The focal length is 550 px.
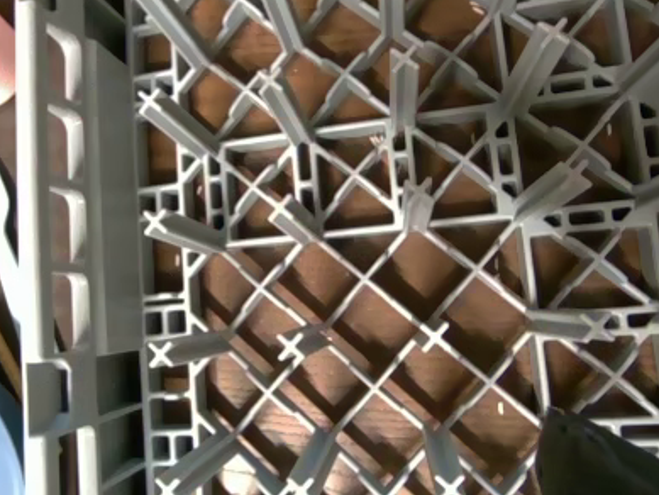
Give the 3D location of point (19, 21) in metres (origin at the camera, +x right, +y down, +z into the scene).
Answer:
(-0.136, -0.099, 0.227)

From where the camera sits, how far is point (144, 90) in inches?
12.37

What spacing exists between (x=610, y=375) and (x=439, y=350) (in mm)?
75

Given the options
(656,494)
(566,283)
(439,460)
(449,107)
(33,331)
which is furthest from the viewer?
(449,107)

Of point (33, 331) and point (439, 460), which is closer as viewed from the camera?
point (33, 331)

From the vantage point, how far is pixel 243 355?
297 mm

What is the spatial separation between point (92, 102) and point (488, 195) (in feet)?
0.67

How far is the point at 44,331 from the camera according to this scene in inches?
8.48

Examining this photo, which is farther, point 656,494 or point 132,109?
point 132,109

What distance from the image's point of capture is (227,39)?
311 millimetres

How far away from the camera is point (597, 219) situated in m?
0.28

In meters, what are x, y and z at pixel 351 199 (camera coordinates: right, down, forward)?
(0.011, -0.025, 0.294)

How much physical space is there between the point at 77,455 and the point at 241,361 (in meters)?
0.09

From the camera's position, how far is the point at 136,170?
0.30 meters

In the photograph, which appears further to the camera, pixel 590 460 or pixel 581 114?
pixel 581 114

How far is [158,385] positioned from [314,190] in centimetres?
13.6

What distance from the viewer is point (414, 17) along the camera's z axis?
1.003 feet

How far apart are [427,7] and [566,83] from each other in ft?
0.27

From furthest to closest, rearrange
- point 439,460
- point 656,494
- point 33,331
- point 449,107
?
point 449,107, point 439,460, point 33,331, point 656,494

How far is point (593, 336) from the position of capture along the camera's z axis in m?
0.26

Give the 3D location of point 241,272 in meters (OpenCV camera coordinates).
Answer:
(-0.047, 0.013, 0.290)

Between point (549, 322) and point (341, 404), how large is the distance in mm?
109

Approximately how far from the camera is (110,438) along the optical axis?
26.2cm
